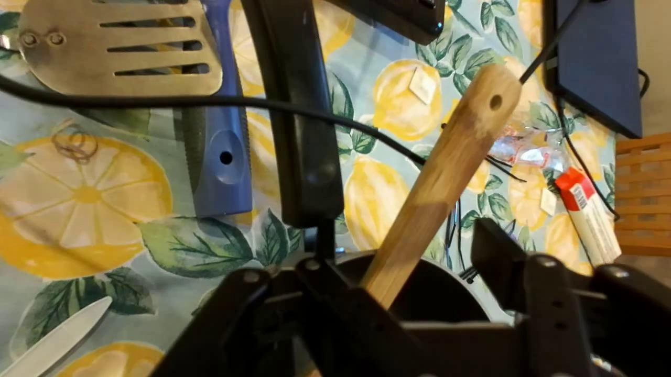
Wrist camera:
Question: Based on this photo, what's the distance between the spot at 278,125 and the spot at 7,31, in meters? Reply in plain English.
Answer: The estimated distance from the spot at 7,31 to the spot at 278,125 is 0.15 m.

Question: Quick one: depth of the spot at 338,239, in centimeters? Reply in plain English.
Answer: From the viewpoint of this photo, the spot at 338,239 is 27 cm away.

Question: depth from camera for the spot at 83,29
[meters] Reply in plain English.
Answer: Looking through the camera, the spot at 83,29 is about 0.19 m away.

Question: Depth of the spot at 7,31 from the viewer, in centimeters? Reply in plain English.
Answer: Along the camera's viewing axis, the spot at 7,31 is 18 cm out.

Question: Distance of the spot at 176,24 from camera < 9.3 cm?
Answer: No.

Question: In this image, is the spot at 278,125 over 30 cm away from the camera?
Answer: No.

